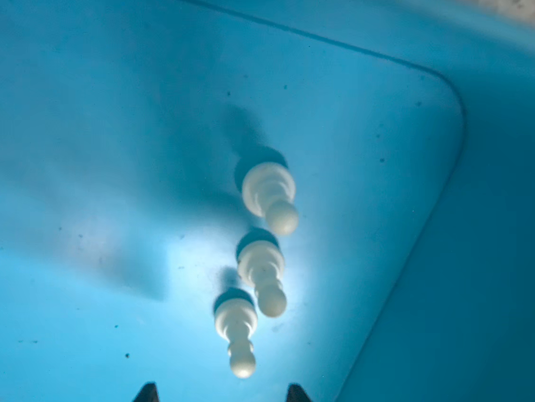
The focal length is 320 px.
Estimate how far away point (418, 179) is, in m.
0.102
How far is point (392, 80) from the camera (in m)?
0.089
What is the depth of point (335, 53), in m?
0.085
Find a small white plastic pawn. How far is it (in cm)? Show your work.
Location: (261, 261)
Endpoints: (248, 244), (286, 307)
Size in the image = √((286 − 248)² + (307 − 244)²) = 74 px
Real size ≈ 2.2 cm
Depth = focal length × real size / size in the image = 320 × 2.2 / 74 = 9.5 cm
